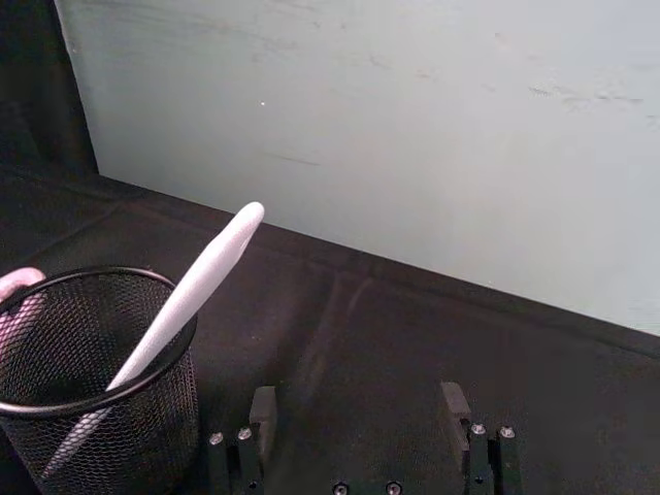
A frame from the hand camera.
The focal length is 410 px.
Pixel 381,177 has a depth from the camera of 70 centimeters.
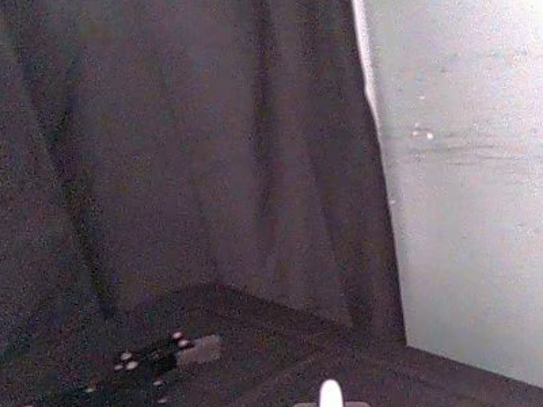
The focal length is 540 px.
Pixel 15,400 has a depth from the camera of 64 centimeters.
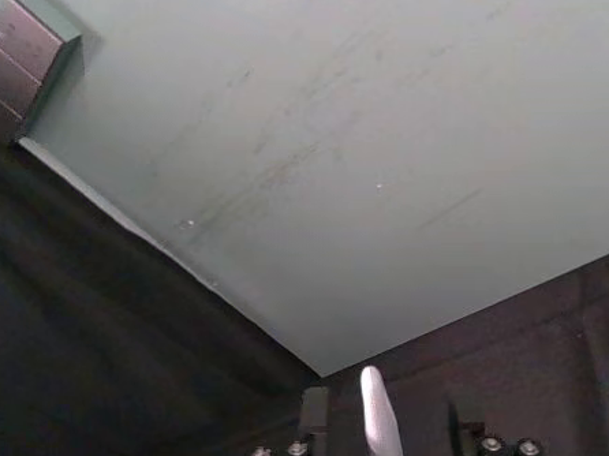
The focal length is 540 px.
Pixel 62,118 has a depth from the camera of 87 centimeters.
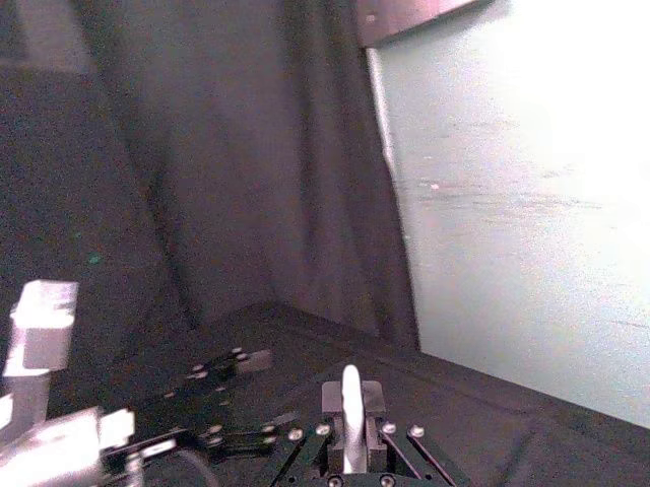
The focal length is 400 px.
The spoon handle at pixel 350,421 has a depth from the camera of 14 centimeters.
